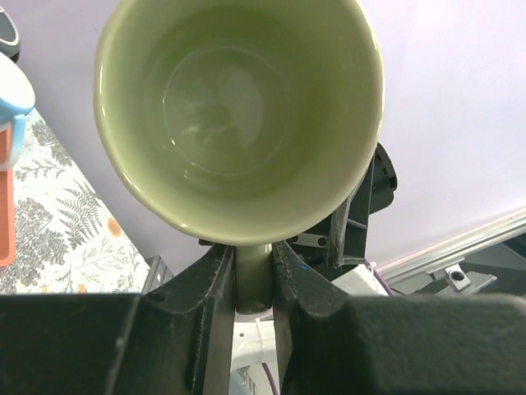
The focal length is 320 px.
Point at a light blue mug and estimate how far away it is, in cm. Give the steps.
Pixel: (17, 94)
Edges: (17, 66), (17, 160)
Size in pixels = 160 - 66 = 94 px
Actual size ~ 10.9 cm
Depth = focal length * actual size / size in pixels = 320 * 10.9 / 94 = 37.1 cm
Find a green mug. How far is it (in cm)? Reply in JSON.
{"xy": [240, 107], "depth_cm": 15.1}
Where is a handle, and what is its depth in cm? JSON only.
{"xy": [255, 258], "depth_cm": 12.5}
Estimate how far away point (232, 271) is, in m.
0.108
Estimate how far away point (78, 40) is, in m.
0.555
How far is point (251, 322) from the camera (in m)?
0.499
